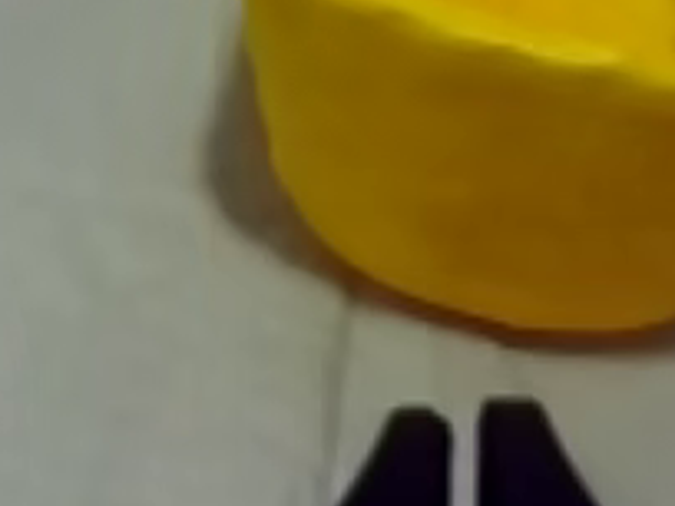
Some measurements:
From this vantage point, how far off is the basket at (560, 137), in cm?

27.7 centimeters.

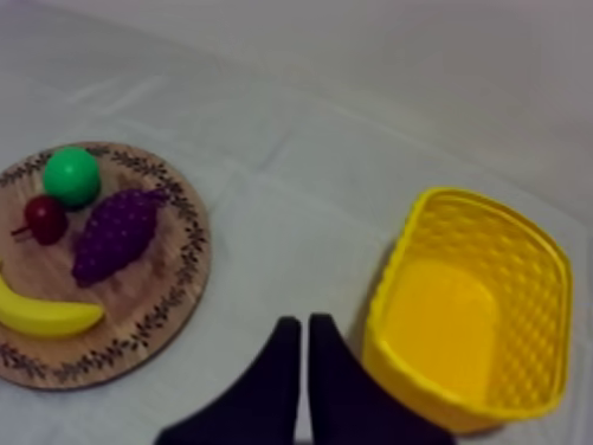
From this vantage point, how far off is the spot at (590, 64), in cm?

46.5 centimeters.

